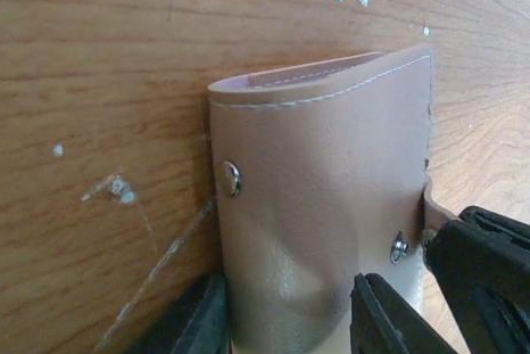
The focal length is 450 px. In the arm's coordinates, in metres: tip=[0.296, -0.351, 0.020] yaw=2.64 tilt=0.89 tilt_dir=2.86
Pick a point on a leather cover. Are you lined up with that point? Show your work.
Leather cover: at (325, 138)
Where the gripper would land if lowered vertically: (286, 302)
Offset right in the image ~ 0.002 m
Offset up in the image ~ 0.036 m
Image right, in the arm's axes = (cos(yaw), sin(yaw)) = (cos(2.64), sin(2.64)) = (-0.877, 0.481)
Image up, in the arm's axes = (-sin(yaw), cos(yaw)) = (-0.481, -0.877)
Move = offset right * image right + offset up * image up = 0.002 * (-0.877, 0.481) + 0.036 * (-0.481, -0.877) = (-0.019, -0.031) m
New position = tip + move = (0.296, -0.351) + (-0.019, -0.031) = (0.277, -0.382) m
Distance to move = sqrt((-0.019)**2 + (-0.031)**2) = 0.036 m
Lined up (within 0.02 m)? 0.036 >= 0.02, so no
